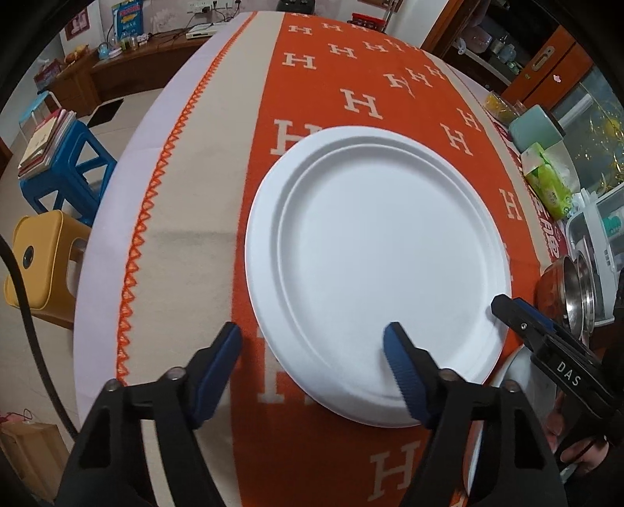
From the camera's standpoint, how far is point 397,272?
15.8 cm

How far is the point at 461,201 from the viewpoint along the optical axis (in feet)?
0.63

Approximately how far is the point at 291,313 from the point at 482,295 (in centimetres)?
16.6

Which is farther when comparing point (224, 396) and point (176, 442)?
point (224, 396)

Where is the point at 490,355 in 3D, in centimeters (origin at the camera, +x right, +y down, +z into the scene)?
(14.7, 7.4, 14.7)

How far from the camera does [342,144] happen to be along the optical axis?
0.544 ft

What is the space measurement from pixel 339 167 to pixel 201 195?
0.10m

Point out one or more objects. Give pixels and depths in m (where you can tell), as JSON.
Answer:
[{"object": "plastic box", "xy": [596, 233]}, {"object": "large white plate", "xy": [378, 265], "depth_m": 0.156}]

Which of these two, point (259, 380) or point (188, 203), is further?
point (188, 203)

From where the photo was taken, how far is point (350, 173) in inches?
6.87

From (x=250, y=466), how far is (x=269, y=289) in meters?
0.11

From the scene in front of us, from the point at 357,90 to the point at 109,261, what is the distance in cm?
29.4

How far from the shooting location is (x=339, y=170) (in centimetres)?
17.1

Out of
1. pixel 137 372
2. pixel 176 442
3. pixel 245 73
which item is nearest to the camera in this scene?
pixel 176 442

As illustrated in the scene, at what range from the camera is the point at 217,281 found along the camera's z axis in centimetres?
13.2

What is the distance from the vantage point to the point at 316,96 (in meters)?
0.20

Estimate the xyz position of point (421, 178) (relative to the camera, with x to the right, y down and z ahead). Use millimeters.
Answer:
(100, -78, 193)

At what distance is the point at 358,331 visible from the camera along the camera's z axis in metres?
0.14
